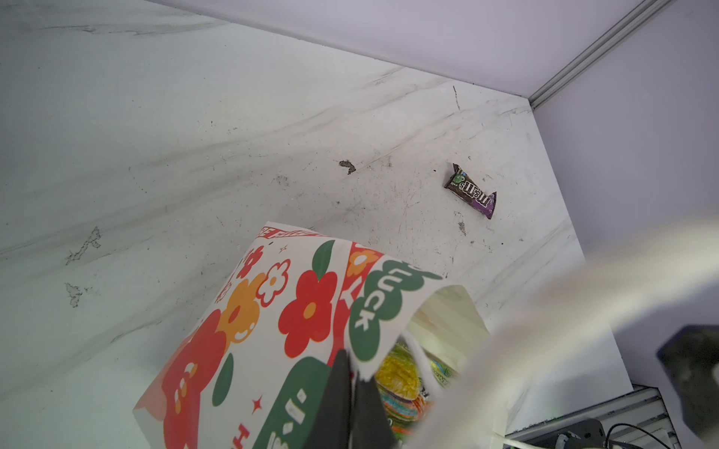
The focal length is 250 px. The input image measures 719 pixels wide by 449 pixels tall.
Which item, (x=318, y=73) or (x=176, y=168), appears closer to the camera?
(x=176, y=168)

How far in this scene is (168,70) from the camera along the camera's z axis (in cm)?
41.3

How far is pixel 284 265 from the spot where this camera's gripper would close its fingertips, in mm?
92

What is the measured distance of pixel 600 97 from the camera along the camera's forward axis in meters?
0.637

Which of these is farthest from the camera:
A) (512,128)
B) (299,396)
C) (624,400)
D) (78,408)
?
(512,128)

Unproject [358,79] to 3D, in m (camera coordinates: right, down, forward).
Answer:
(0.011, -0.283, 0.545)

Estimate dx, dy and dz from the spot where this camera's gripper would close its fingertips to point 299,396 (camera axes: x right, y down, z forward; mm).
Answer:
(-22, 18, 13)

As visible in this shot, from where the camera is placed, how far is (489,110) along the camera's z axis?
2.182ft

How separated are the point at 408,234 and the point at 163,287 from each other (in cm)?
37.1

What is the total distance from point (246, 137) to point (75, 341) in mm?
318

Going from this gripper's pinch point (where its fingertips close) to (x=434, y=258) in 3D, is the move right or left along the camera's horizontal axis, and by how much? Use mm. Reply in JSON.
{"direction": "right", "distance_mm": 149}

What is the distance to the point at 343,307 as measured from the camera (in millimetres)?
113

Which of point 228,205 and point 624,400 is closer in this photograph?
point 228,205

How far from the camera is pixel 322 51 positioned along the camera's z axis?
1.760 ft

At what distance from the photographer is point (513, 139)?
65.9 centimetres

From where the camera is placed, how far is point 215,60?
446mm

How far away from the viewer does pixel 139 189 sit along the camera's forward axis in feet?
1.133

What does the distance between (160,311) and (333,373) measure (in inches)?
13.04

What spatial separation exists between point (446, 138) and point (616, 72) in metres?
0.451

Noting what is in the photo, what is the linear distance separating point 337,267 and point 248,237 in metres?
0.278

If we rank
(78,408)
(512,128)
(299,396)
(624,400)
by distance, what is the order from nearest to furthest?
(299,396) → (78,408) → (624,400) → (512,128)

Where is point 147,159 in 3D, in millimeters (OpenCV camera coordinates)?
(-293, -81, 360)

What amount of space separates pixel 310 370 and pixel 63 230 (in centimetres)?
38.8

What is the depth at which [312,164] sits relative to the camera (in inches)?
17.48

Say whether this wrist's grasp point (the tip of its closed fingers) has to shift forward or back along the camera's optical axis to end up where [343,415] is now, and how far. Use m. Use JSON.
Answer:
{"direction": "back", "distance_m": 0.029}

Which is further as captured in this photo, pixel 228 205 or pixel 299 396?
pixel 228 205

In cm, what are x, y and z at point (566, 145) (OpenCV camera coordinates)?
(59.4, -19.6, 70.7)
